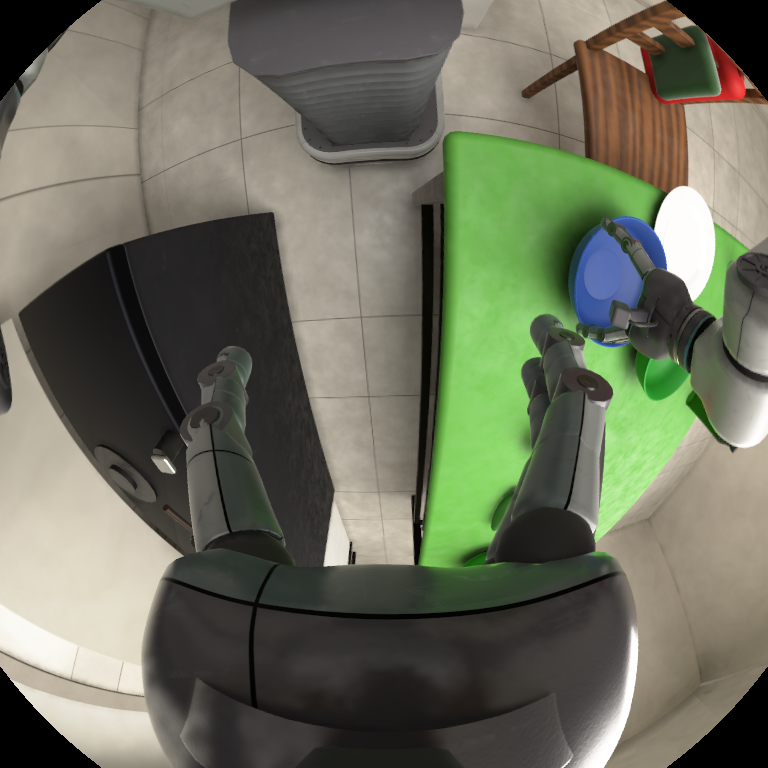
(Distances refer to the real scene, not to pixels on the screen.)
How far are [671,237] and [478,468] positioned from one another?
68.2 centimetres

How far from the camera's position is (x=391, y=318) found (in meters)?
1.279

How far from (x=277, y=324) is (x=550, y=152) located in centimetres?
108.7

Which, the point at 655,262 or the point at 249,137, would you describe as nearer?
the point at 655,262

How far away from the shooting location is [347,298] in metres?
1.227

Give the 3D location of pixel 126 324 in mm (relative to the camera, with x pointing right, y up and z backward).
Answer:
(-464, 107, -363)

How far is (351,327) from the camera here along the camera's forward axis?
1.308 m

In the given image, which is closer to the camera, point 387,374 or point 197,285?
point 197,285

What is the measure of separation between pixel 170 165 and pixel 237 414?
157.2 cm

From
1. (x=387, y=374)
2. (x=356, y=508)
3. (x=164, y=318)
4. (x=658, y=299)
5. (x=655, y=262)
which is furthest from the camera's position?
(x=356, y=508)

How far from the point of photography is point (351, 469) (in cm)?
189.5

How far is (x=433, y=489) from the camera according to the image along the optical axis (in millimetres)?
704

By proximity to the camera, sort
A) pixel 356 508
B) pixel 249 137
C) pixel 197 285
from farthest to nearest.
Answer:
pixel 356 508 > pixel 249 137 > pixel 197 285

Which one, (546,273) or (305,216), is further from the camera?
(305,216)

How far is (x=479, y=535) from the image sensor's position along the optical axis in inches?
34.39

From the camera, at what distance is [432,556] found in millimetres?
978

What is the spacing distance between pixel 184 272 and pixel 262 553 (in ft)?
2.334

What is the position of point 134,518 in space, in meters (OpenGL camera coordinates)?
(-1.006, -0.542, -0.756)

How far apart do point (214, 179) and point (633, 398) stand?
5.546 ft

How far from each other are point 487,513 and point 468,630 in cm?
89.9

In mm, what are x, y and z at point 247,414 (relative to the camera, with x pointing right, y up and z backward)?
(-440, -98, -851)

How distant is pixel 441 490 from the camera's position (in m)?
0.700

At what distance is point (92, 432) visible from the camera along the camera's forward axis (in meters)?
0.550
